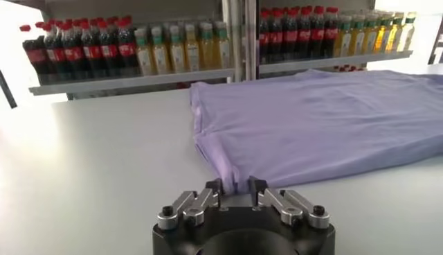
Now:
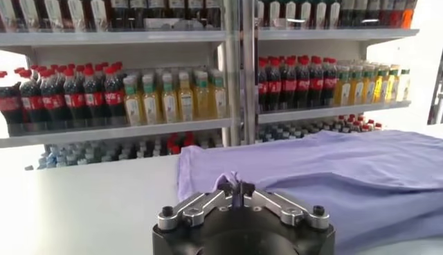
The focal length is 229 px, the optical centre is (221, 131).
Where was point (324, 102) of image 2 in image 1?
[324, 53]
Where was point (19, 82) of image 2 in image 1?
[42, 36]
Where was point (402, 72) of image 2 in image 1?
[406, 21]
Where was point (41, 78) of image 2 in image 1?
[61, 31]
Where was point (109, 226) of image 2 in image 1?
[140, 126]
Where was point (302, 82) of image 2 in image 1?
[302, 33]
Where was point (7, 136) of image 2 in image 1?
[38, 85]
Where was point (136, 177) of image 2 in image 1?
[154, 102]
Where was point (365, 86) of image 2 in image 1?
[366, 37]
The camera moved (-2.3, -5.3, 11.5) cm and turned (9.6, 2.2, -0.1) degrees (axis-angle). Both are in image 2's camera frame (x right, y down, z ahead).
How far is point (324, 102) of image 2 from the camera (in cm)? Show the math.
Same point in image 1: (324, 53)
Lens distortion: small
Without the rotation = (324, 53) rotated by (-9.6, -2.2, 0.1) degrees = (310, 95)
Parallax in x = 310 - 324 = -14 px
Pixels from centre = 310 - 221 = 89 px
Depth = (focal length · move right - pixels from centre · move ahead) / parallax = (229 · (-2.3) - 89 · 11.5) / (-14) = (-526.7 - 1023.5) / (-14) = -1550.2 / (-14) = 110.7 cm
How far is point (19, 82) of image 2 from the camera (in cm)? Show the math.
Same point in image 1: (42, 36)
Lens distortion: small
Without the rotation = (42, 36) rotated by (-9.6, -2.2, 0.1) degrees = (38, 76)
Parallax in x = 38 - 19 = 19 px
Pixels from centre = 38 - 221 = -183 px
Depth = (focal length · move right - pixels from centre · move ahead) / parallax = (229 · (-2.3) - (-183) · 11.5) / 19 = (-526.7 - (-2104.5)) / 19 = 1577.8 / 19 = 83.0 cm
